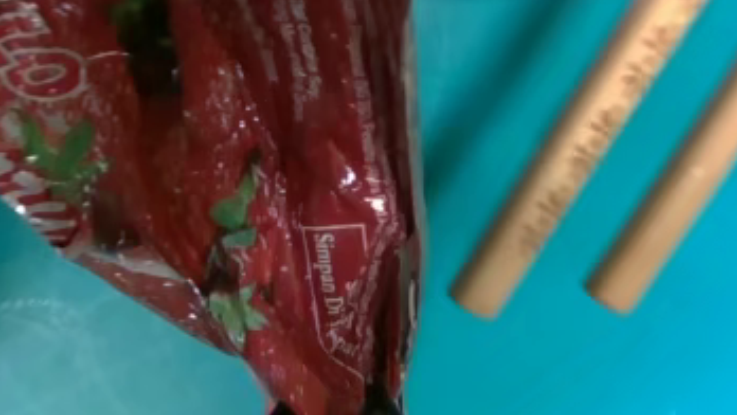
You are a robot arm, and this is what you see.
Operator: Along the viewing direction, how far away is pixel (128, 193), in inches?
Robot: approximately 3.3 in
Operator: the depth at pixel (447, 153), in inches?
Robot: approximately 4.8 in
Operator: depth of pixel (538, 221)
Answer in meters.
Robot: approximately 0.096 m
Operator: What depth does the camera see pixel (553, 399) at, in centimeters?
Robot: approximately 14.4 cm
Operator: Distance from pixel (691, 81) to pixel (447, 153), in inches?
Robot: approximately 1.9 in
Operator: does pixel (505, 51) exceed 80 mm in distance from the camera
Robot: yep
